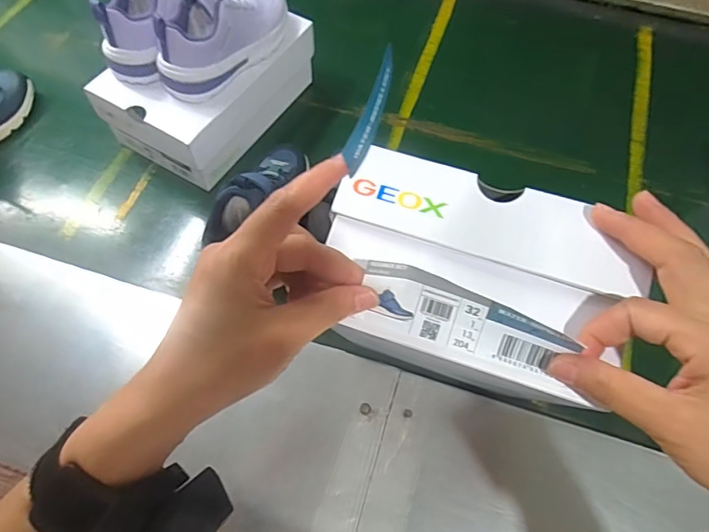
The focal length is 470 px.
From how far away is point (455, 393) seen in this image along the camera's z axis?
0.499m

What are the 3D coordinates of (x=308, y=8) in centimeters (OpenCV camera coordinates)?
(-10.5, -59.5, 109.6)

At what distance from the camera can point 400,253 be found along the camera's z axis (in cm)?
29.0

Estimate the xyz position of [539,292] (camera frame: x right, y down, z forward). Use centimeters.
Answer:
(10.9, 1.6, 27.9)

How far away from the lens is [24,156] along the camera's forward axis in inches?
27.01

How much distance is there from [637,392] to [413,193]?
158mm

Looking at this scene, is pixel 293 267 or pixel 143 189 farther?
pixel 143 189

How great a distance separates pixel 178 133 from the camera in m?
0.560

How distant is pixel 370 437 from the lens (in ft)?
1.581

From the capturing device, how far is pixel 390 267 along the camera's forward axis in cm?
26.8

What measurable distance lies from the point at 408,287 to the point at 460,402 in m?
0.272

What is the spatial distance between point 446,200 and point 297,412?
0.977 ft

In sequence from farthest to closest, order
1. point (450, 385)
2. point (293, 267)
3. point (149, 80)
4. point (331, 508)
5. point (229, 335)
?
point (149, 80), point (450, 385), point (331, 508), point (293, 267), point (229, 335)

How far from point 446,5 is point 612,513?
81.5cm

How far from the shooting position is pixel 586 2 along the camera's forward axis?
859 mm

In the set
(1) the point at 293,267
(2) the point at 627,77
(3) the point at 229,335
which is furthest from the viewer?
(2) the point at 627,77

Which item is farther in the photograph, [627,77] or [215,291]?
[627,77]

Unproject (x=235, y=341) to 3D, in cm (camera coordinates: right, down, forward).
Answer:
(-5.8, 3.6, 23.0)

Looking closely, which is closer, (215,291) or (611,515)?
(215,291)

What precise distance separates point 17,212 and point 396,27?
2.858 ft

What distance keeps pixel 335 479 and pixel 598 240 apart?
0.332 meters

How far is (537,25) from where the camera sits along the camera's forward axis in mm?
852

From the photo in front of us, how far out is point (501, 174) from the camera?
655 mm
